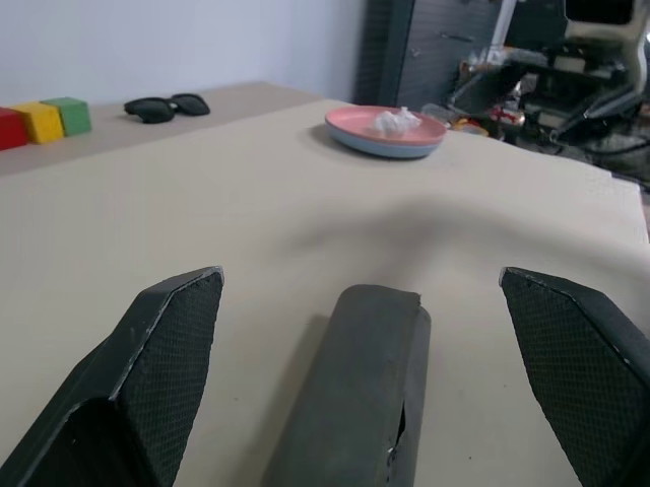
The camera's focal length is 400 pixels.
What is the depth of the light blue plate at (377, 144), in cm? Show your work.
True span ≈ 14.7 cm
Edges: (331, 135), (429, 154)
Apparent span = √((429 − 331)² + (154 − 135)²) = 100 px
Distance from the camera = focal length × true span / apparent span = 400 × 14.7 / 100 = 58.8 cm
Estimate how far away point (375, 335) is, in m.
0.223
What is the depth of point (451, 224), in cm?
40.5
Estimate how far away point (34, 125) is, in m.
0.475
